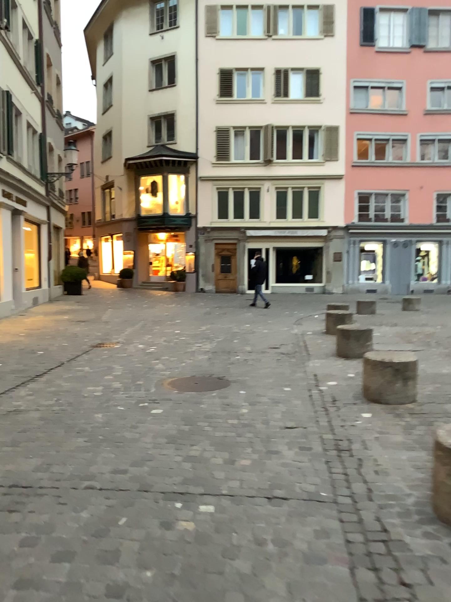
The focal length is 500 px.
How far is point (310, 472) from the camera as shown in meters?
3.09

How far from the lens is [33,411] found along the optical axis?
4.32 m

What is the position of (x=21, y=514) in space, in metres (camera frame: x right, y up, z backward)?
(-1.04, -1.13, -2.53)

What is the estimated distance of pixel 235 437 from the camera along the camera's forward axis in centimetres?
370

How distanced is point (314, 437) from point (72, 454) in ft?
5.70

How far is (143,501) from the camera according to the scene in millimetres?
2691

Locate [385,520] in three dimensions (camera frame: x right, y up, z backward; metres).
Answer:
(0.82, -1.15, -2.53)

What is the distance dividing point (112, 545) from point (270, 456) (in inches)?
53.5

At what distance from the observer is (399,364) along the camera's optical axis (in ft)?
15.4

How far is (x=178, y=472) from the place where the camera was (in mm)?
3062

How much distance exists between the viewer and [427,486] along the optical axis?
286cm

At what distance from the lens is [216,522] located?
249 cm

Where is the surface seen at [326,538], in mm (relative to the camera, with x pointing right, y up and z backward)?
(486, -1162, -2363)

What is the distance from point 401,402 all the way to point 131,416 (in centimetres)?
244

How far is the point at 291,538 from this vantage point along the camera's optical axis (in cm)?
236
